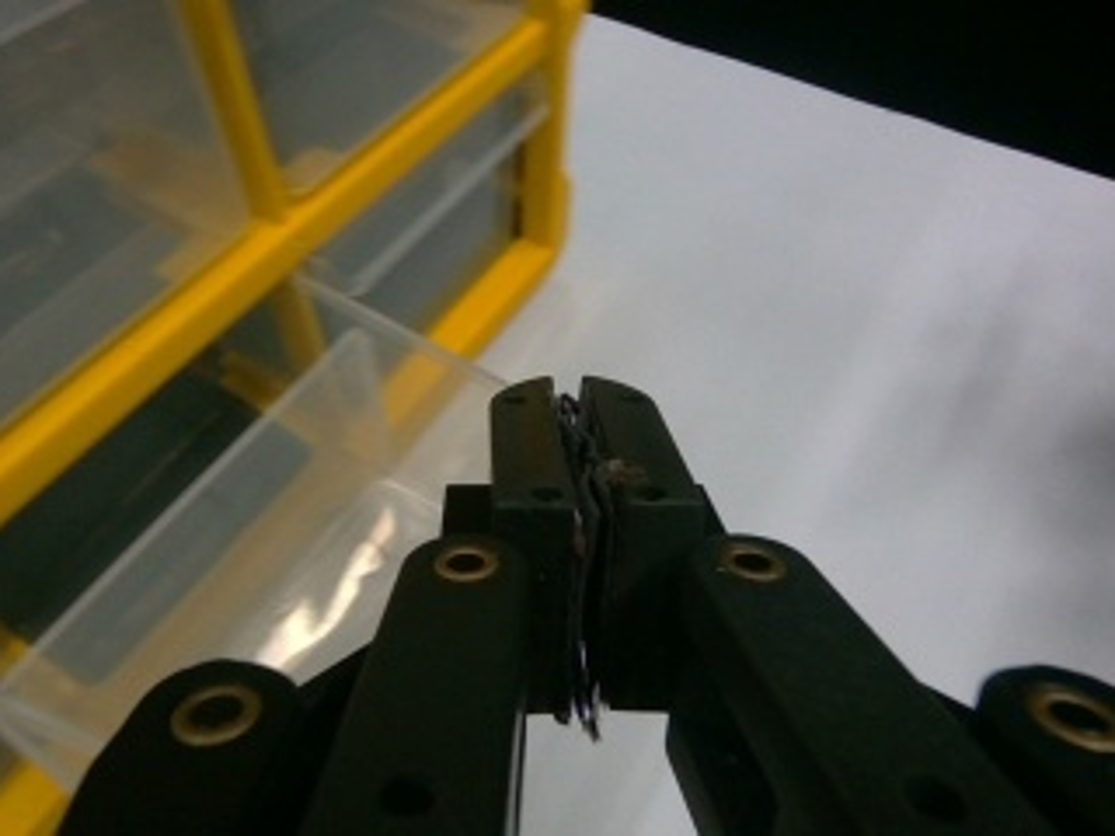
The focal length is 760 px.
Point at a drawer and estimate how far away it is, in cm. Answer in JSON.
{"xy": [252, 576], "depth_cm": 22.4}
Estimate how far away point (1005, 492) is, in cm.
28.0
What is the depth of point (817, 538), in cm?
27.1
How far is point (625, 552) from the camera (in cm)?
8.0
